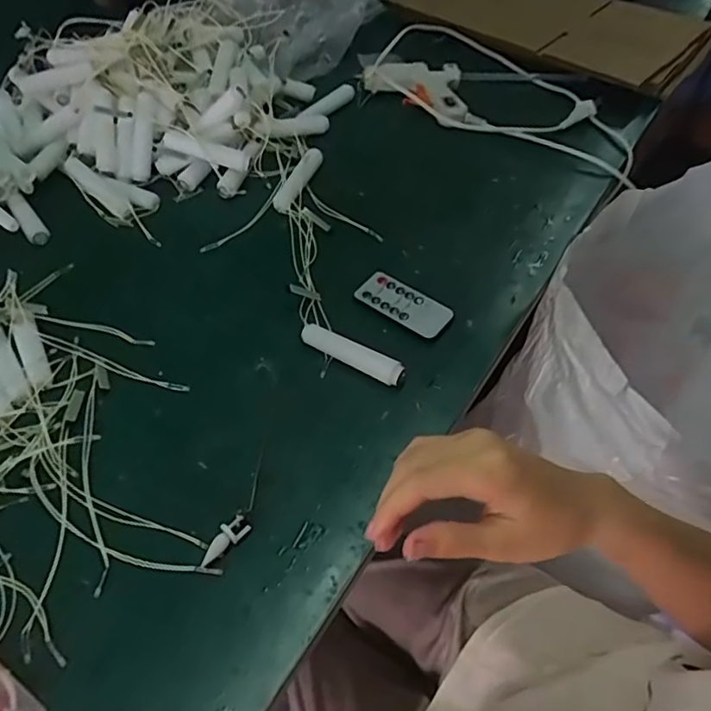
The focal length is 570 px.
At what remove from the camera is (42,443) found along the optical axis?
41.2 cm

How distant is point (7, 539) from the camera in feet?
1.250

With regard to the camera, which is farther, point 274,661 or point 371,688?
point 371,688

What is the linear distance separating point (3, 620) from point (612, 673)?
0.454 m

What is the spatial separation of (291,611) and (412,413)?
16.3 cm

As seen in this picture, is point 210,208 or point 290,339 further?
point 210,208

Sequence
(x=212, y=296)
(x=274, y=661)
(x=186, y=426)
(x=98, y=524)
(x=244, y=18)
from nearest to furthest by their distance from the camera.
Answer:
(x=274, y=661) < (x=98, y=524) < (x=186, y=426) < (x=212, y=296) < (x=244, y=18)

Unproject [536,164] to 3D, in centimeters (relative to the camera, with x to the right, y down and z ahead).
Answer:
(20.1, -21.2, 62.9)

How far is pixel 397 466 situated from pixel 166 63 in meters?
0.558

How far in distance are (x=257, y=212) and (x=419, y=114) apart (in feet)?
0.826

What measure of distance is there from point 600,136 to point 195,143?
0.461m

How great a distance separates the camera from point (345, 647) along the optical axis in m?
0.625

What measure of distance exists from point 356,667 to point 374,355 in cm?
37.1

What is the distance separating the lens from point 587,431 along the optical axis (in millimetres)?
482

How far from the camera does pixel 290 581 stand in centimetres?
36.0

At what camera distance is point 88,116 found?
1.941 ft

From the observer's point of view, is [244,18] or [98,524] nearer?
[98,524]

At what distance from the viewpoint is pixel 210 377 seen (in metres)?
0.456

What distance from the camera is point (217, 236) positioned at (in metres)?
0.565

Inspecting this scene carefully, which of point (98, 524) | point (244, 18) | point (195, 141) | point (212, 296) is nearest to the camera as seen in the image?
point (98, 524)

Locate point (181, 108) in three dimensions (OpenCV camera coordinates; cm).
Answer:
(-18.4, -26.2, 59.9)

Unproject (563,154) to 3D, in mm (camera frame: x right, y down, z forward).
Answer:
(234, -227, 638)

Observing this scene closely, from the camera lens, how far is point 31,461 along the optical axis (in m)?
0.404
